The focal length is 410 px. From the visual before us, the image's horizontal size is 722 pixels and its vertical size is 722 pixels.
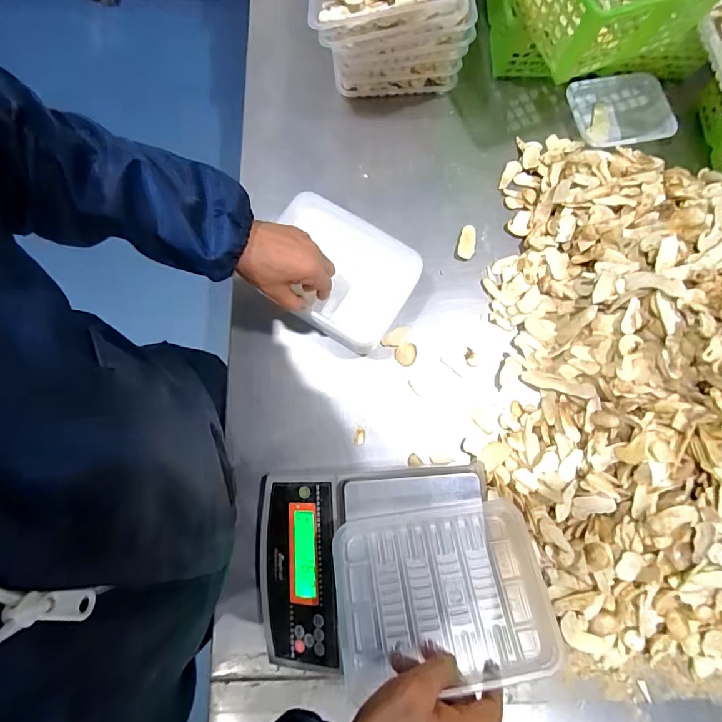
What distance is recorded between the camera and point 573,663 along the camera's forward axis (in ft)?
1.565

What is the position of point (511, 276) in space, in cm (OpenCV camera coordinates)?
(20.3, -11.5, 54.6)

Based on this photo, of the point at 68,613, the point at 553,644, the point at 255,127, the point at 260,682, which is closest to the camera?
the point at 68,613

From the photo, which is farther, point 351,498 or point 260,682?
point 260,682

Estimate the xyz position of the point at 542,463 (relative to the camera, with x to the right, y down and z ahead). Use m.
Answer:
(0.213, 0.118, 0.487)

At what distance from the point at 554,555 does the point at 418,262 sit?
0.377 metres

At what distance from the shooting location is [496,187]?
573 mm

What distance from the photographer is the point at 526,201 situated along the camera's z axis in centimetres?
56.2

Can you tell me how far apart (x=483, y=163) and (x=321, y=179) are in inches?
9.33

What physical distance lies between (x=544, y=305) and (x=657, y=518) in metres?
0.266

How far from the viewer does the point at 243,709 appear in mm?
462

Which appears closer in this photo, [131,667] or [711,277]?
[131,667]

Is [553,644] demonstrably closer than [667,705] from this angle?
Yes

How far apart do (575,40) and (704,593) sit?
0.627 meters

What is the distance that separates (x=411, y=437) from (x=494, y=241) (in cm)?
29.5

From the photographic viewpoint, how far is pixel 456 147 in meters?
0.589

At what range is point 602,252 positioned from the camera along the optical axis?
48.8 cm

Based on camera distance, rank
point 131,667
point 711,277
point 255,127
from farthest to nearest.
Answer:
point 255,127 > point 711,277 > point 131,667

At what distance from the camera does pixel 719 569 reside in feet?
1.429

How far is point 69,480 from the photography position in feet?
0.555

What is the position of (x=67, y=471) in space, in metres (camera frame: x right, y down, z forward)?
(-0.119, 0.045, 0.169)

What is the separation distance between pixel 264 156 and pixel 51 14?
69.42 inches

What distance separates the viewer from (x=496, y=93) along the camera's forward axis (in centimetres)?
61.1
